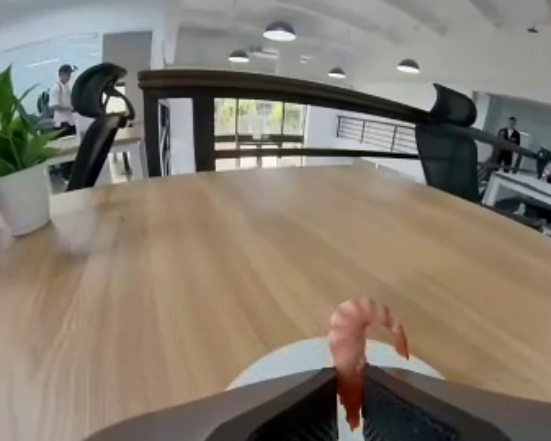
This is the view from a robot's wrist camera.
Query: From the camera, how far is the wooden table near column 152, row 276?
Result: 25.7 centimeters
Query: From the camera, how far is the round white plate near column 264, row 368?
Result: 15.0 centimeters
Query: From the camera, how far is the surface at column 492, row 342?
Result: 14.5 centimeters
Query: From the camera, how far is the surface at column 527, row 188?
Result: 108.0 centimeters
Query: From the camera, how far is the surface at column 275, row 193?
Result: 51.9 centimeters
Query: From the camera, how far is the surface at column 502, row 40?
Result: 339.4 centimeters
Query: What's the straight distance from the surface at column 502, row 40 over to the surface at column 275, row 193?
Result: 692.8 centimeters
